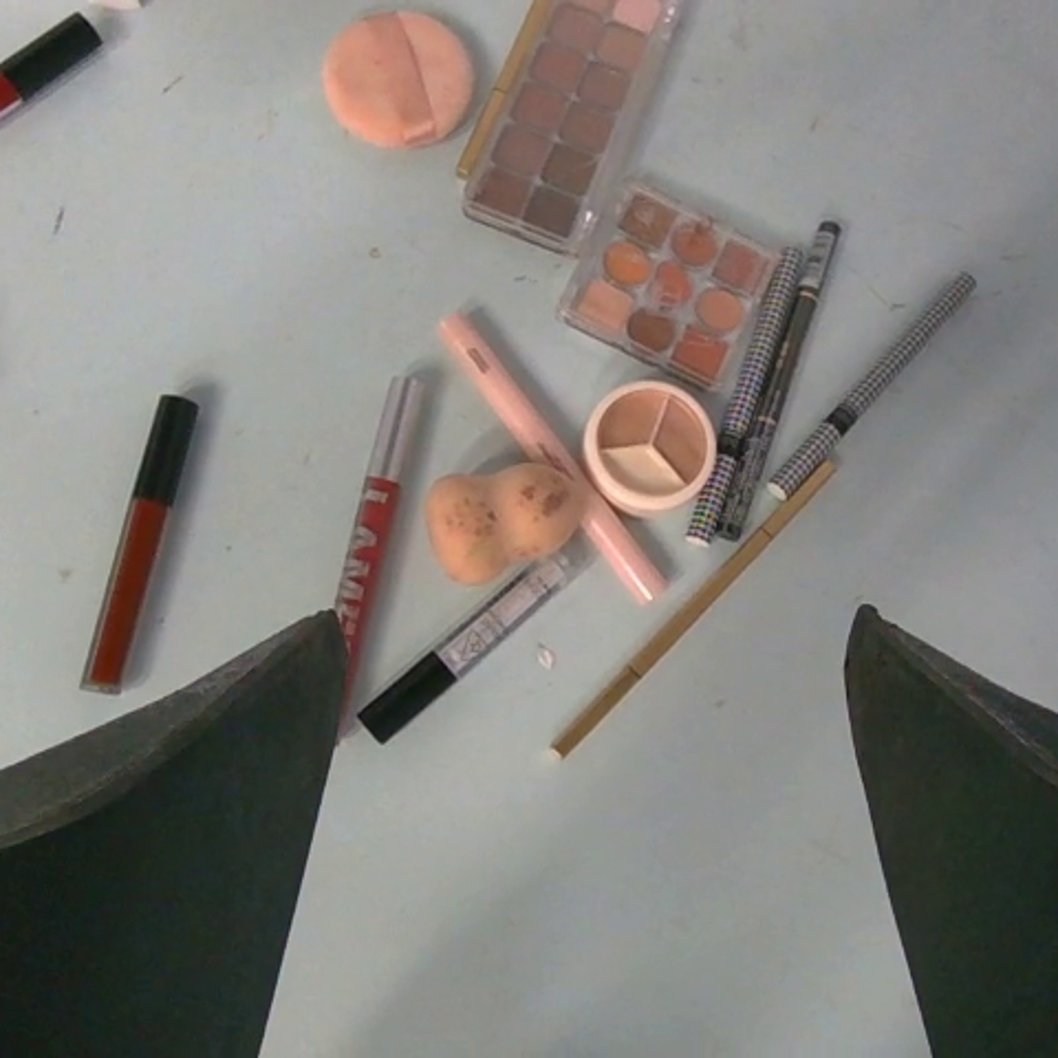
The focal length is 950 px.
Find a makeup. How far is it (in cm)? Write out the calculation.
Location: (175, 424)
Endpoints: (98, 690), (181, 398)
Size in the image = sqrt((181 - 98)^2 + (690 - 398)^2) = 304 px
Actual size ≈ 10.3 cm
Depth = focal length * actual size / size in the image = 950 * 10.3 / 304 = 32.2 cm
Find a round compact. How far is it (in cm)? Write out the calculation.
Location: (649, 446)
Endpoints: (586, 466), (713, 430)
Size in the image = sqrt((713 - 586)^2 + (466 - 430)^2) = 132 px
Actual size ≈ 5.0 cm
Depth = focal length * actual size / size in the image = 950 * 5.0 / 132 = 36.0 cm
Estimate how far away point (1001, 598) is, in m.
0.375
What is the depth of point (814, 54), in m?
0.415
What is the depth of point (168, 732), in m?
0.095
